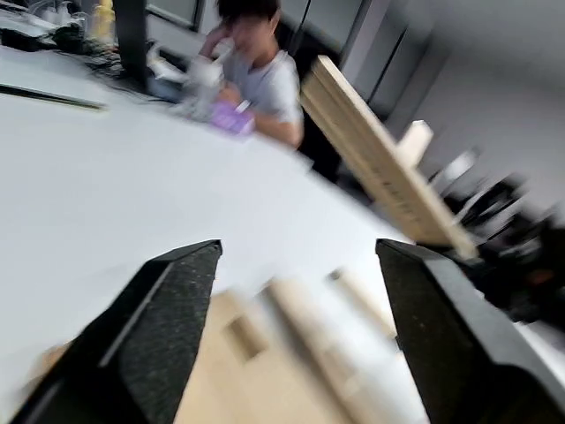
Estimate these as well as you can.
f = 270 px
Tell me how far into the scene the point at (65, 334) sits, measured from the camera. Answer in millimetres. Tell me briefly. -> The camera is separated from the point at (65, 334) by 196 mm.
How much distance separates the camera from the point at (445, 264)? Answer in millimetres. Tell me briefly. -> Relative to the camera, the point at (445, 264) sits at a depth of 67 mm.
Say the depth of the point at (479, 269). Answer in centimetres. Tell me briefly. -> The range from the camera to the point at (479, 269) is 22 cm.
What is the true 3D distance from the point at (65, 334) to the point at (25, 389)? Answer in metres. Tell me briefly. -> Taking depth into account, the point at (65, 334) and the point at (25, 389) are 0.04 m apart.
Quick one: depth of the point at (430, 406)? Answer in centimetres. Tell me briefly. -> From the lens, the point at (430, 406) is about 6 cm away.
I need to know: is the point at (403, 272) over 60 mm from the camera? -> Yep.
